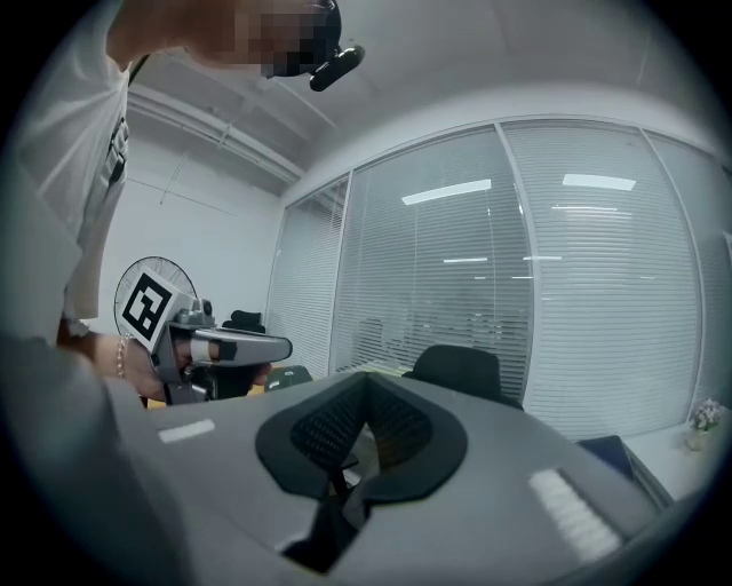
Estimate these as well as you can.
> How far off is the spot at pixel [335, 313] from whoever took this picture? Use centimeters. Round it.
115 centimeters
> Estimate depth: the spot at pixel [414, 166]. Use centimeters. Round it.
96 centimeters
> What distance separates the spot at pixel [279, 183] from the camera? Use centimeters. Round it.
212 centimeters
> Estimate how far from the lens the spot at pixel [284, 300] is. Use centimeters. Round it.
160 centimeters
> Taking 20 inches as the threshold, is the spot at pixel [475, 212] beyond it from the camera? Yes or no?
yes
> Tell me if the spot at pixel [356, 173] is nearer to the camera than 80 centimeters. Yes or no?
no
